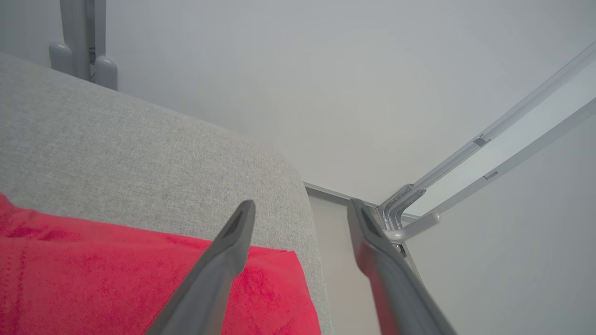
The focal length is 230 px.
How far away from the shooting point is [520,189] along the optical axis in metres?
0.596

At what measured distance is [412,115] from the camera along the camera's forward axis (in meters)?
0.616

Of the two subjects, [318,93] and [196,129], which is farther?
[318,93]

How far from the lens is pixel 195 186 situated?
20.5 centimetres

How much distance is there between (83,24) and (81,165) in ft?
1.430

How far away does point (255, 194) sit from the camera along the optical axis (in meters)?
0.241

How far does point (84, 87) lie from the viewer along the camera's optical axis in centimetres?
21.1

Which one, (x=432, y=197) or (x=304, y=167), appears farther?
(x=432, y=197)

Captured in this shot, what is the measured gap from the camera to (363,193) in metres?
0.870

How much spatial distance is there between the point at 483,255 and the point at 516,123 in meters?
0.409

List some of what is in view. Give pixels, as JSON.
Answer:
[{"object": "pale floor", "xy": [335, 260]}, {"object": "garment", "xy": [116, 278]}]

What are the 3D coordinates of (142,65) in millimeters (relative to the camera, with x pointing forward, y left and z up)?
(464, 320, 248)

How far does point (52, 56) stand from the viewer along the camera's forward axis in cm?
42.3

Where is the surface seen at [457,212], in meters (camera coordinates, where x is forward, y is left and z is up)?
(0.706, -0.497, -0.084)

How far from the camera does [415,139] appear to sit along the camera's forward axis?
2.242ft

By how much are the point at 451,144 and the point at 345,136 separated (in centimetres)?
35.2

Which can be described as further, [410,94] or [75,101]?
[410,94]

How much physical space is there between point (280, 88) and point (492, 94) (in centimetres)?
55.5
